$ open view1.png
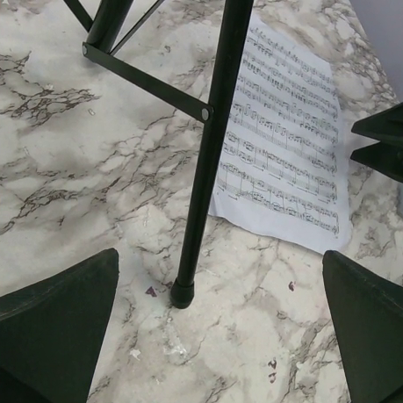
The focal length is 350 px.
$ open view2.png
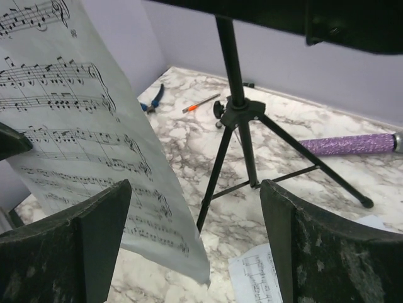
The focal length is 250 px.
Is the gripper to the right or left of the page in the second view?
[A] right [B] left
A
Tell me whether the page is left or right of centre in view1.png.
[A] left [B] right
B
